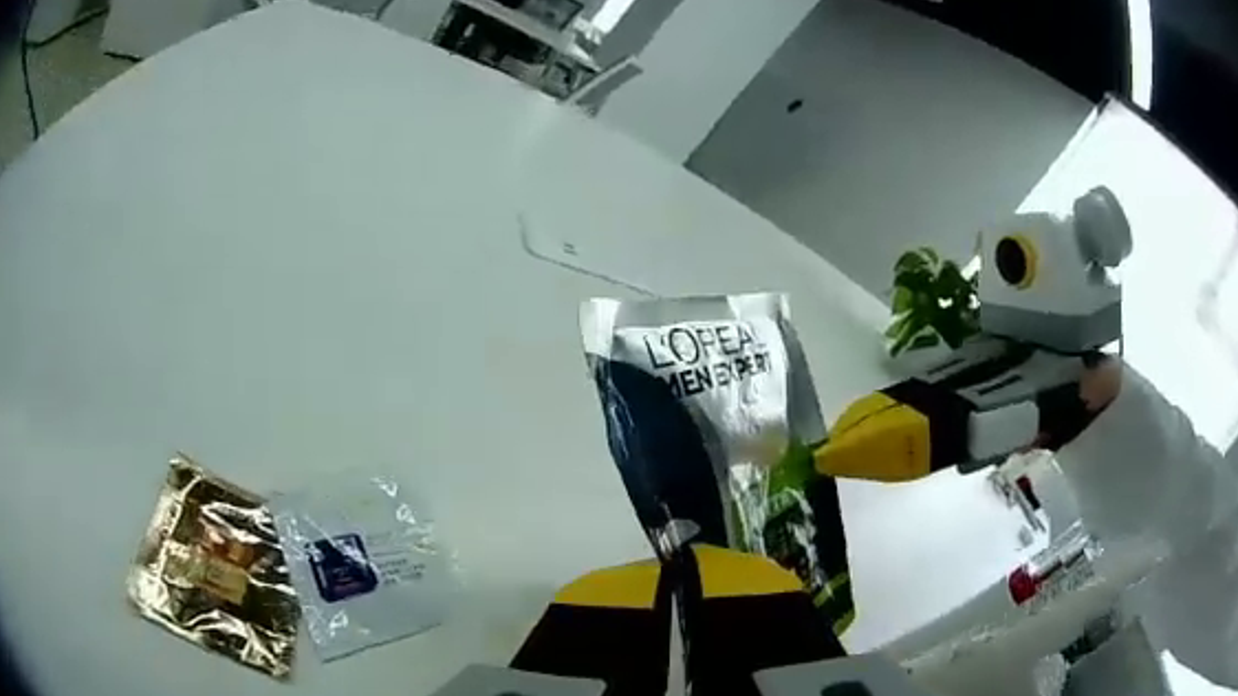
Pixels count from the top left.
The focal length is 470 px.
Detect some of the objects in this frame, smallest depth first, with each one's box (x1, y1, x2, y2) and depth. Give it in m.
- clear plastic packet: [269, 476, 460, 661]; 0.122 m
- clear plastic packet: [579, 293, 855, 632]; 0.124 m
- green potted plant: [886, 247, 980, 357]; 0.878 m

